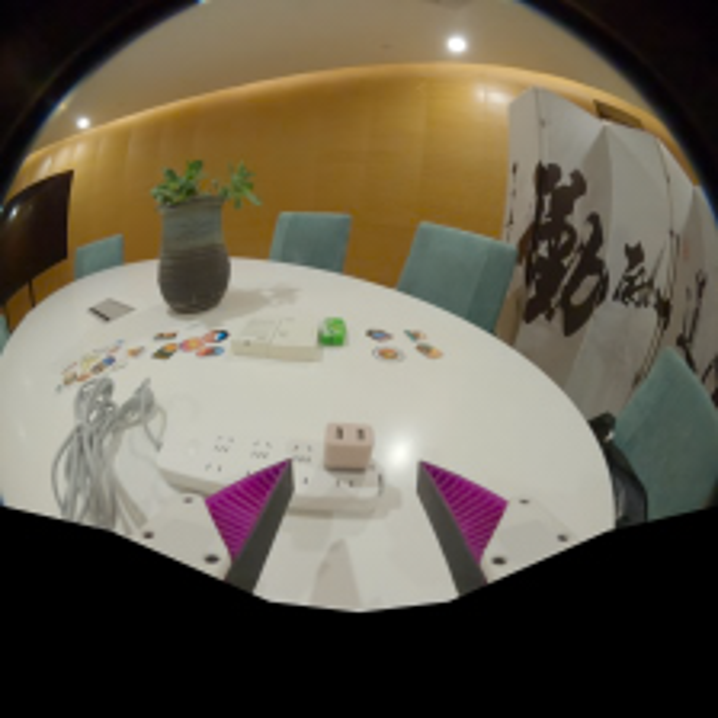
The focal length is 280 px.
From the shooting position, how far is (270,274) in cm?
95.9

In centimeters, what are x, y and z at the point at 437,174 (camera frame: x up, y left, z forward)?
(154.6, -65.8, 192.8)

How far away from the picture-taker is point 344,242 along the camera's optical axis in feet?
4.432

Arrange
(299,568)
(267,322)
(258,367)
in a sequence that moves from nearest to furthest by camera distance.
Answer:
(299,568) < (258,367) < (267,322)

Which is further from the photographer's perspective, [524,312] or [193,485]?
[524,312]

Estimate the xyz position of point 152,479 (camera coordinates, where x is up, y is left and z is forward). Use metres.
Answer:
(-0.131, 0.224, 0.217)

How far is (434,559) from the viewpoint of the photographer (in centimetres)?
19.2

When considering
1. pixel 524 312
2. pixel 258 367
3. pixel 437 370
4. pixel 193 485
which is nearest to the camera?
pixel 193 485

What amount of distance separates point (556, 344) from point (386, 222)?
183.2 cm

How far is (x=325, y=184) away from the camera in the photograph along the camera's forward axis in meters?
2.371

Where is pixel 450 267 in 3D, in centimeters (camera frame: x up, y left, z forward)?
(36.9, -37.1, 106.5)

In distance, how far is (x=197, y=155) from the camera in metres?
2.111

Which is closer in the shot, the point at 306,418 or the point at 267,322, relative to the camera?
the point at 306,418

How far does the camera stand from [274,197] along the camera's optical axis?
8.201 ft

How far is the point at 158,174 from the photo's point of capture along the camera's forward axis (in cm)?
201.3

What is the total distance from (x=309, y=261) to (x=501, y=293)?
3.282 ft

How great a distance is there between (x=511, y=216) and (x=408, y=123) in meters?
1.578

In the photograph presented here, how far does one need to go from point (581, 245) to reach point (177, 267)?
1448 millimetres

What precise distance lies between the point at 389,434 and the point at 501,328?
119.0 cm

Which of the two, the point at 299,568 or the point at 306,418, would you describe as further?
the point at 306,418

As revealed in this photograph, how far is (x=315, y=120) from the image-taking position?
2041 mm

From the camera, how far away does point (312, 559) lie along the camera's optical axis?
18.8cm

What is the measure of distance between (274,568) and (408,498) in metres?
0.148
